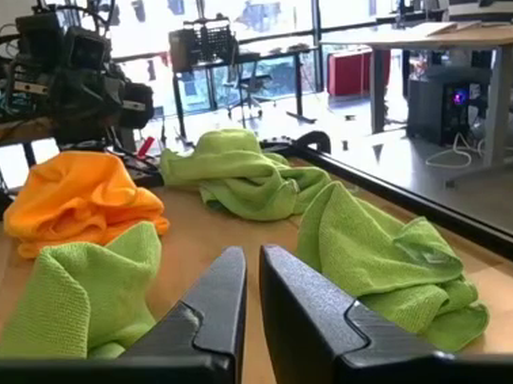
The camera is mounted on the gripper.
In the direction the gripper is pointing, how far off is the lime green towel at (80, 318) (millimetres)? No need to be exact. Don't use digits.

one hundred eight millimetres

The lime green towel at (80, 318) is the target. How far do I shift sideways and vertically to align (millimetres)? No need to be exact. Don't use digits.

left: eighty-seven millimetres and down: ninety-four millimetres

